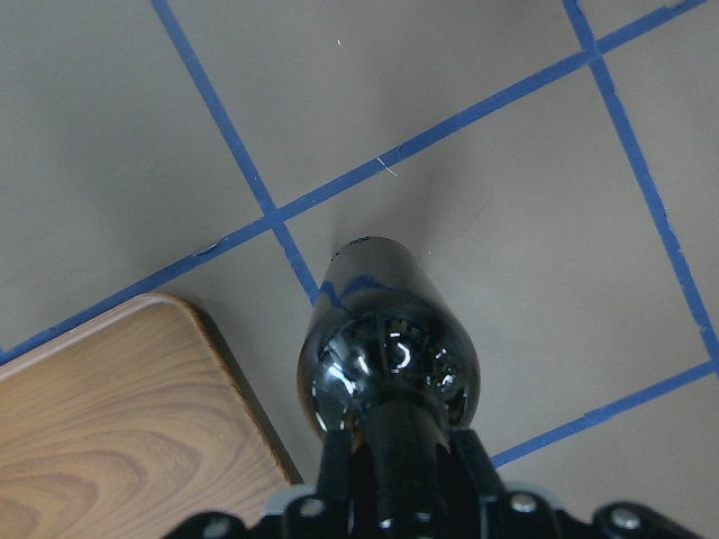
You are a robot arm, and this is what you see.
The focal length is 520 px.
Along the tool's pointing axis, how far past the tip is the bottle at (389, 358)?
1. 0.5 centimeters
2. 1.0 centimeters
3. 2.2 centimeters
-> 3.
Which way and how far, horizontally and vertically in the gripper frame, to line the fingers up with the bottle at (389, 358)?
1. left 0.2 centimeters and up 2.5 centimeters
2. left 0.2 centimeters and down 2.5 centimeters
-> 1.
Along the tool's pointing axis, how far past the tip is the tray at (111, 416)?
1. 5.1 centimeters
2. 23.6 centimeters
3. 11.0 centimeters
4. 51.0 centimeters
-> 2.
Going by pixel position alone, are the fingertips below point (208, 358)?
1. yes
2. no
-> 1.
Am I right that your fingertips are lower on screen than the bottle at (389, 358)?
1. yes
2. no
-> 1.
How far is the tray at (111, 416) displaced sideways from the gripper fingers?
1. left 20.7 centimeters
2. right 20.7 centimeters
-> 1.
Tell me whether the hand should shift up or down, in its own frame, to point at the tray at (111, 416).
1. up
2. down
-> 2.
